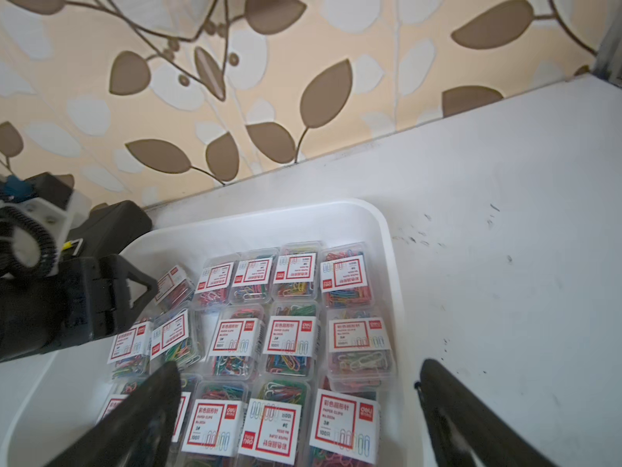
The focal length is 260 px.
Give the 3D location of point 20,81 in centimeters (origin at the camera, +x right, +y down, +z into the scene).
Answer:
(-46.0, -22.4, 38.4)

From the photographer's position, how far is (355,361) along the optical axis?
0.219m

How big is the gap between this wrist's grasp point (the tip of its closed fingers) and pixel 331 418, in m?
0.140

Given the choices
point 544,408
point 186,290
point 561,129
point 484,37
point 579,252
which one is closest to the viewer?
point 544,408

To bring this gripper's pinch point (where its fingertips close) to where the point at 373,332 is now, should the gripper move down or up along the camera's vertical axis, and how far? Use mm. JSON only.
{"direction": "down", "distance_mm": 31}

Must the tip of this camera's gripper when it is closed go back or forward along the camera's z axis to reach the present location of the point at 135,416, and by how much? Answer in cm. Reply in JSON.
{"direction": "back", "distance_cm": 2.5}

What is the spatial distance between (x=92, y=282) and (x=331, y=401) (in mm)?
225

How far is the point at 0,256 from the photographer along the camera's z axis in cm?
17.7

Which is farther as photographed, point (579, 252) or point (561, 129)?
point (561, 129)

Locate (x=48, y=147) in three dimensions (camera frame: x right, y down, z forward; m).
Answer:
(-0.492, -0.150, 0.460)

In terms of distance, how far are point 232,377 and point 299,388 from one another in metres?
0.068

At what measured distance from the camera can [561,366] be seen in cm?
21.1

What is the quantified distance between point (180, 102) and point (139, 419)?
46.7 cm

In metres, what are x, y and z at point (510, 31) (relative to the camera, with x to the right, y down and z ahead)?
(0.293, -0.278, 0.396)

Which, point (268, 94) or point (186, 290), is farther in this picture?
point (268, 94)

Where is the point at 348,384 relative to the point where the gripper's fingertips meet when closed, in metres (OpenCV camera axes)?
(0.034, 0.063, 0.116)

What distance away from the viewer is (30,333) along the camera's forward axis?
0.189m

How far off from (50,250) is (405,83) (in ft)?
1.633

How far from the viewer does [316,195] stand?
1.360 ft

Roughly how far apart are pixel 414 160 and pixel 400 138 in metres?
0.063

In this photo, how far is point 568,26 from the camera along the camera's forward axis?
39.8 cm

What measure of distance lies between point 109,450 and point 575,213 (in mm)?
396

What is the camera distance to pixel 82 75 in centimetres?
38.6

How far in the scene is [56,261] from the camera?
211 mm

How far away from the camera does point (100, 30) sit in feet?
1.149

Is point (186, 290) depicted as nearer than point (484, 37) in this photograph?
Yes

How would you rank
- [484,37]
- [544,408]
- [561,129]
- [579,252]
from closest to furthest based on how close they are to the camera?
[544,408], [579,252], [561,129], [484,37]
